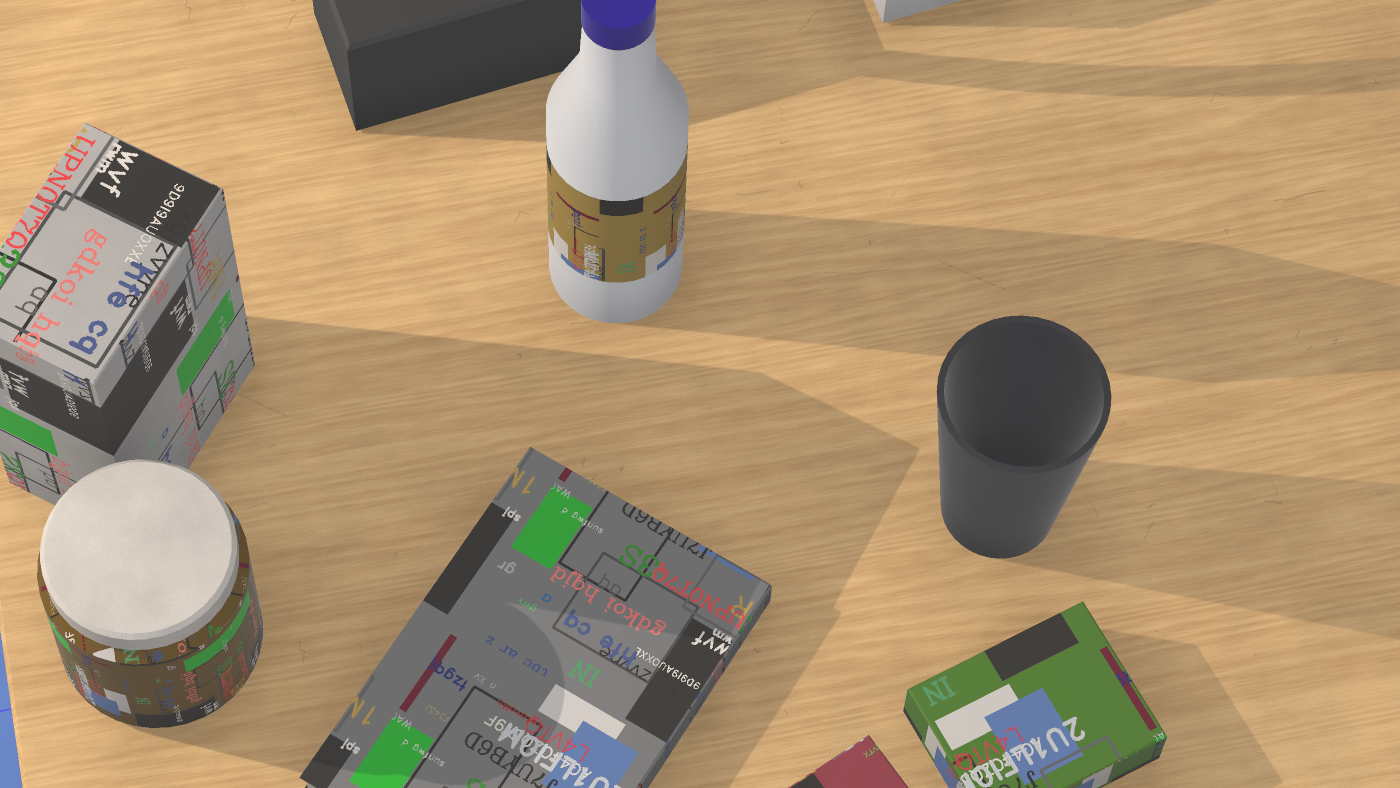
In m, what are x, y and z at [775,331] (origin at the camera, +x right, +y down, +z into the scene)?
(0.034, -0.028, 1.734)

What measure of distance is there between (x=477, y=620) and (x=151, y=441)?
6.19 inches

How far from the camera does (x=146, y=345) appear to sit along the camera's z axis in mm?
1571

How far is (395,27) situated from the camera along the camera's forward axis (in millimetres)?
1709

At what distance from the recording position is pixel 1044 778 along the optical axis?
63.67 inches

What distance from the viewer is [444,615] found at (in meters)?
1.652

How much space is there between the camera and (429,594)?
165.6 centimetres

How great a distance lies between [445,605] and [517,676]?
0.045 meters

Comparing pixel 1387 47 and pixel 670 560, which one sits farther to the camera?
pixel 1387 47

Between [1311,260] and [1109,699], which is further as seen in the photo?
[1311,260]

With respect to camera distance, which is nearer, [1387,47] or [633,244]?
[633,244]

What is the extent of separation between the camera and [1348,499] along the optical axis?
1706mm

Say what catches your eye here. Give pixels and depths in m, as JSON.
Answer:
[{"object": "bottle", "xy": [616, 168], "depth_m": 1.607}, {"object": "jar", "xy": [150, 593], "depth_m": 1.565}]

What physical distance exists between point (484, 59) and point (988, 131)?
23.3cm

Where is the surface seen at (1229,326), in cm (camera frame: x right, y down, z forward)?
(23.8, -3.0, 174.1)

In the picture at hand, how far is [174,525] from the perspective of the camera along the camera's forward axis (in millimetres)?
1578

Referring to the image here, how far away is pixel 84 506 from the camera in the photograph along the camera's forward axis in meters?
1.581

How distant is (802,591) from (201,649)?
267 millimetres
